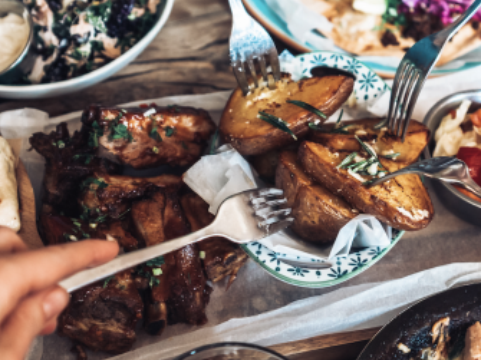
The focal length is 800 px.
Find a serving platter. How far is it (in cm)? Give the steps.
Location: (362, 256)
Endpoints: (313, 287), (351, 58)
Apparent span = √((351 - 313)² + (287 - 58)²) = 232 px
True span ≈ 14.0 cm
Depth = focal length · true span / apparent span = 800 · 14.0 / 232 = 48.3 cm
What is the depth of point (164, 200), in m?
0.487
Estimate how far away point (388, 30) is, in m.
0.664
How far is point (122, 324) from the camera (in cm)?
44.9
